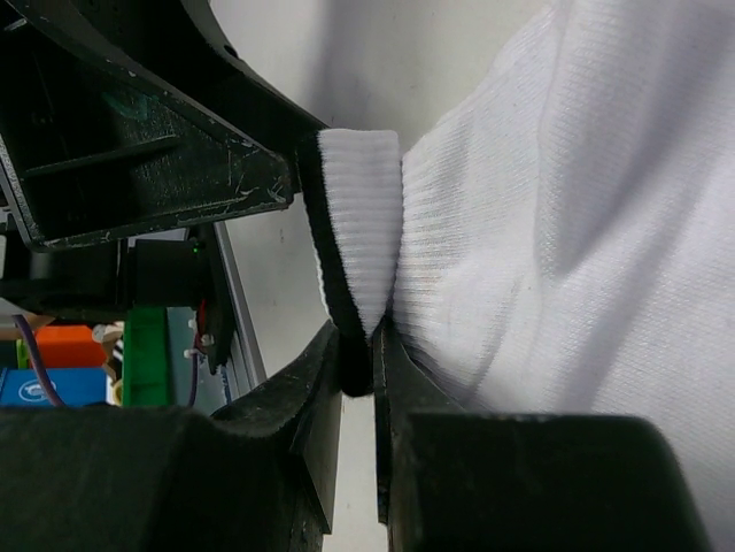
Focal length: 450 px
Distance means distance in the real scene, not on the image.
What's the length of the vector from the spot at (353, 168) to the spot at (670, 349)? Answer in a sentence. The spot at (353, 168) and the spot at (670, 349) sit about 90 mm from each other.
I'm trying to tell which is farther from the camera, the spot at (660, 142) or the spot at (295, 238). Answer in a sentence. Of the spot at (660, 142) and the spot at (295, 238), the more remote from the camera is the spot at (295, 238).
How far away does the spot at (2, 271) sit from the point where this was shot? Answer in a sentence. The photo places the spot at (2, 271) at a depth of 317 mm.
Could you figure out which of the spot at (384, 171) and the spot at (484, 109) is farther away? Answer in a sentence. Between the spot at (484, 109) and the spot at (384, 171), the one that lies farther from the camera is the spot at (384, 171).
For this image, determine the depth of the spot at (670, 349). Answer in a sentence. Looking through the camera, the spot at (670, 349) is about 77 mm away.
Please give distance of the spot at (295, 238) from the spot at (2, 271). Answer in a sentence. The direct distance between the spot at (295, 238) and the spot at (2, 271) works out to 236 mm.
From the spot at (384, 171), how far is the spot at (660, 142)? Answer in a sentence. The spot at (660, 142) lies at a distance from the spot at (384, 171) of about 74 mm.
